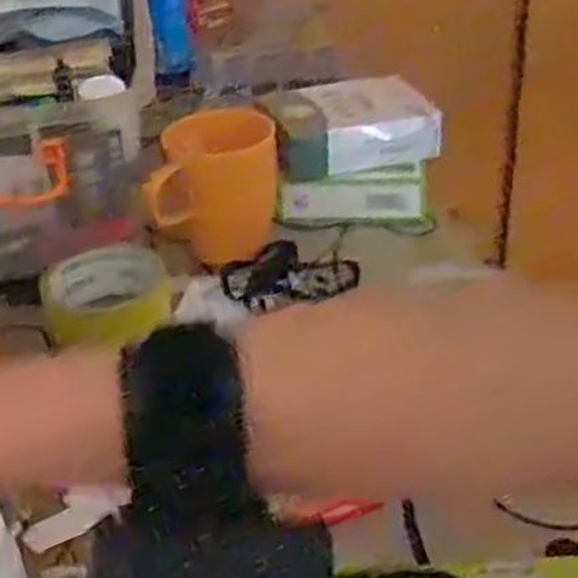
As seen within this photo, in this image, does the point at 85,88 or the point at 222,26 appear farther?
the point at 222,26

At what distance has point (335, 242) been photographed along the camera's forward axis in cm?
69.7

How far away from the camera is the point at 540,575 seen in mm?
365

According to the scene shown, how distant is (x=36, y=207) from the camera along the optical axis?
0.637 meters

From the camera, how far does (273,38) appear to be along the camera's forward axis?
1.201 metres

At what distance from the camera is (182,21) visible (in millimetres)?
1042

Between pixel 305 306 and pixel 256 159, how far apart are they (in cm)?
12.6

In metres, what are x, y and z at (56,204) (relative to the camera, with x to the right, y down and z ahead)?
(-0.172, -0.063, 0.640)

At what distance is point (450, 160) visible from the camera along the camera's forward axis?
1.045 metres

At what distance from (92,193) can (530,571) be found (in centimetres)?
41.1

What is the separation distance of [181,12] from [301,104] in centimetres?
37.2

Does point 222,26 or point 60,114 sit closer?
point 60,114

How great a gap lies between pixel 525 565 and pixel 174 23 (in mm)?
825

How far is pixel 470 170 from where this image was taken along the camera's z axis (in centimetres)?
102.7

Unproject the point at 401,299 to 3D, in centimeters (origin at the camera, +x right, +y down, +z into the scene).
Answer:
(7.1, 0.7, 59.1)

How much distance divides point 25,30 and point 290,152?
23.4cm

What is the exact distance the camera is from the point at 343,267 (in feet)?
2.233

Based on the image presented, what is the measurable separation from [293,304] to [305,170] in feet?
0.487

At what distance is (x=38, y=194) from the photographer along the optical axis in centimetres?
63.1

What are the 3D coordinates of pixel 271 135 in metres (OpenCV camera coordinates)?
(-0.014, -0.114, 0.664)
